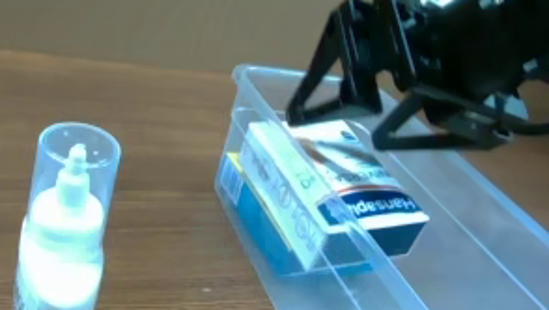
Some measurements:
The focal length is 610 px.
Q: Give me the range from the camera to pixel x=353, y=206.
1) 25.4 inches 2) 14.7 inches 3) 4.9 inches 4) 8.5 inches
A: 2
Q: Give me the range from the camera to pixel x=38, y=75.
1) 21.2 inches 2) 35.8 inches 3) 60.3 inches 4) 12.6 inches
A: 1
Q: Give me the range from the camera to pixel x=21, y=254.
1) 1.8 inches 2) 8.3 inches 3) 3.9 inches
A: 2
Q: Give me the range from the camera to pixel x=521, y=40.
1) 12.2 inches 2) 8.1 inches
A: 1
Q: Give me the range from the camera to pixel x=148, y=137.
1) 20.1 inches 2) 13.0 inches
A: 1
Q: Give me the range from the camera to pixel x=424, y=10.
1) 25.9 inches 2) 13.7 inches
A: 2
